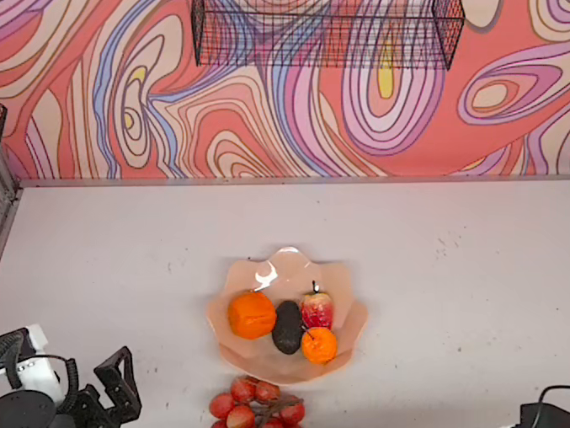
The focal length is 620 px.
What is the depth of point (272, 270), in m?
1.050
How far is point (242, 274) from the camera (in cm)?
102.9
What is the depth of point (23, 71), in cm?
108.6
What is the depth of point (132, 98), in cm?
113.8
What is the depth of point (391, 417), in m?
0.921
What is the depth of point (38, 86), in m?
1.106
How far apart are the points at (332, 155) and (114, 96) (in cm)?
43.4
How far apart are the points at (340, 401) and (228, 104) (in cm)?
56.8
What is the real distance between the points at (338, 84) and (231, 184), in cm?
30.7
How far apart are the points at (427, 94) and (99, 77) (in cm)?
59.7
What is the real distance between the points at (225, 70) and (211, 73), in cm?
2.7
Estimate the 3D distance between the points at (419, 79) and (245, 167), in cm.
38.0
